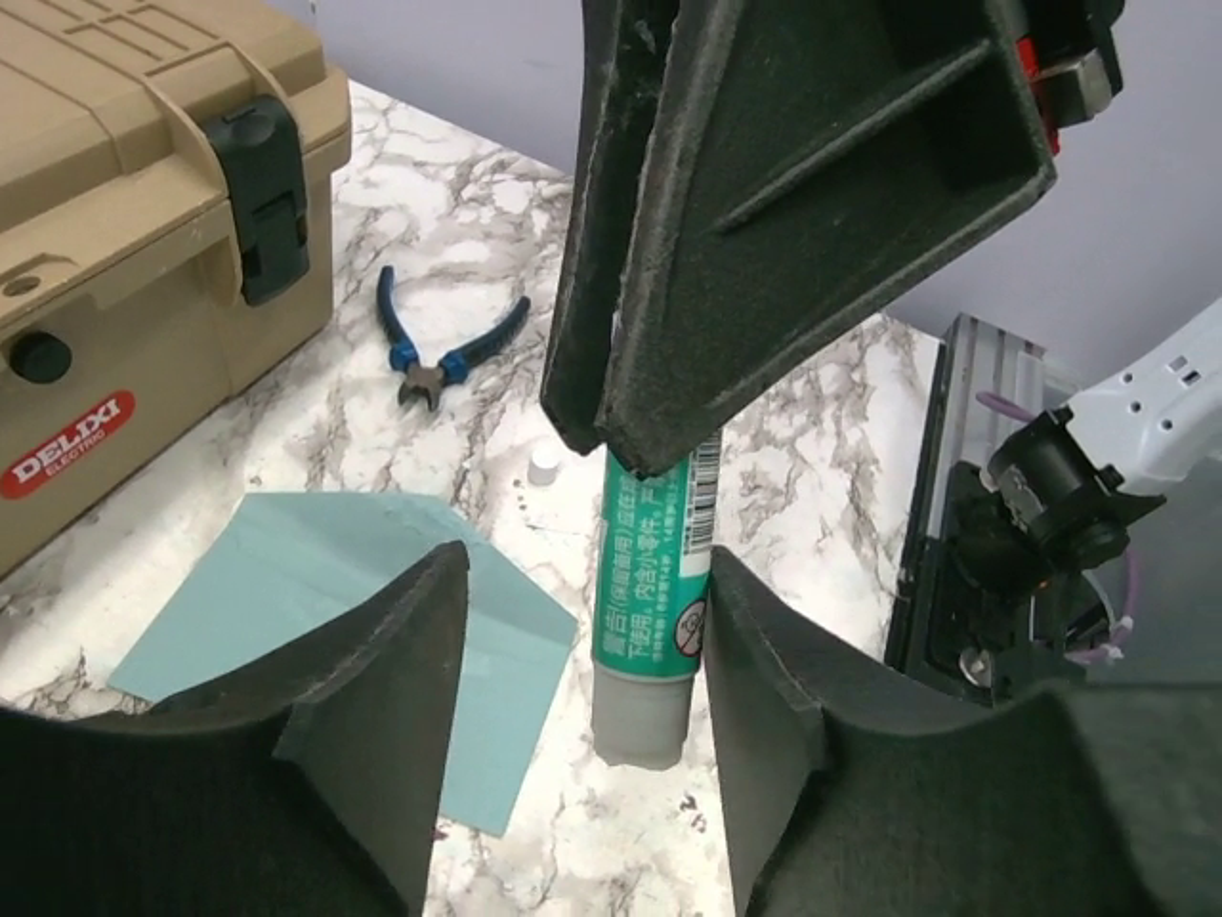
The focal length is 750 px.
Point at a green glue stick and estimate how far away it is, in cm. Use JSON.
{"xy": [655, 554], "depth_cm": 12.0}
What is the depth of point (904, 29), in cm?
11.4
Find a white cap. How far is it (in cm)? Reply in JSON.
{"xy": [638, 717], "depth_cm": 12.5}
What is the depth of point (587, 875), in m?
0.381
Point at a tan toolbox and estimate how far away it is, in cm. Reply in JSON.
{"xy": [176, 132], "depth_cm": 34.7}
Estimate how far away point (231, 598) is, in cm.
42.4
